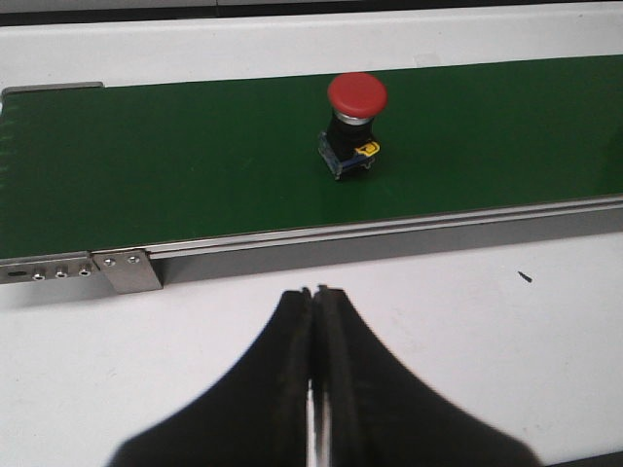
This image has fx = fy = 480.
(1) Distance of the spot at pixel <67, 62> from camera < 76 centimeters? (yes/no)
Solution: yes
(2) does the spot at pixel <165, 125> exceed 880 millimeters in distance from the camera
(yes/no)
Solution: no
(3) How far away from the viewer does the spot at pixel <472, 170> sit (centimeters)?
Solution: about 37.1 centimeters
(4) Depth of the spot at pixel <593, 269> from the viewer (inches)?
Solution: about 16.3 inches
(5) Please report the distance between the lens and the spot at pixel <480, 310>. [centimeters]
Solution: about 38.7 centimeters
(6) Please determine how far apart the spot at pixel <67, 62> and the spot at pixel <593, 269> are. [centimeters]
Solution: about 53.6 centimeters
